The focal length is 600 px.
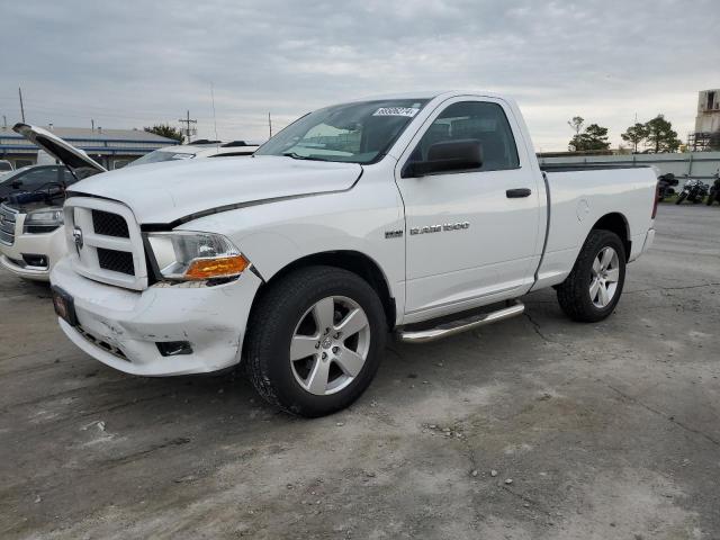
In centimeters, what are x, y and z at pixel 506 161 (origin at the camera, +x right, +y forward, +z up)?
(108, 444, 80)

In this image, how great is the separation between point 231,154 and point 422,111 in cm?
551

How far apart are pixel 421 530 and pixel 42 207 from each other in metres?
5.96

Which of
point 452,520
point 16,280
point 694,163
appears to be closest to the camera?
point 452,520

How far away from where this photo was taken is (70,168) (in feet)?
18.3

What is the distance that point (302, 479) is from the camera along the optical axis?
288 centimetres

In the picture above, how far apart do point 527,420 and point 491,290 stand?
3.67 ft

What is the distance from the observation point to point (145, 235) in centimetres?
300

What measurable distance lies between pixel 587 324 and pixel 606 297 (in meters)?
0.32

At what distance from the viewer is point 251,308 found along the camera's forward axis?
319cm

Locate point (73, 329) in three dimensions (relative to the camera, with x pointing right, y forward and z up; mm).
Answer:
(-1763, 3717, -364)

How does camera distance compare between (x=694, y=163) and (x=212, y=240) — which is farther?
(x=694, y=163)

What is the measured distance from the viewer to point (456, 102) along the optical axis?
423 cm

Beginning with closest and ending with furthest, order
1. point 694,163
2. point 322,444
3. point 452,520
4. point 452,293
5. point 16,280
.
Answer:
point 452,520 < point 322,444 < point 452,293 < point 16,280 < point 694,163

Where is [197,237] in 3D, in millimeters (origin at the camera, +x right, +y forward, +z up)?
(-795, 2951, 157)

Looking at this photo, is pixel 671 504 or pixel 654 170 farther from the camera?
pixel 654 170

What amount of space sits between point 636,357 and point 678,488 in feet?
6.40

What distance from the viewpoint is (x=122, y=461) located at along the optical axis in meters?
3.06

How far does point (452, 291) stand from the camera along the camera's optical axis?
408 cm

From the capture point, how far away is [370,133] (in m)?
4.05

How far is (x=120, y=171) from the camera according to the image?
3.71 meters

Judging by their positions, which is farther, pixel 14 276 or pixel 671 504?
pixel 14 276

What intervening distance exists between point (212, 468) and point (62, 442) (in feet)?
3.03
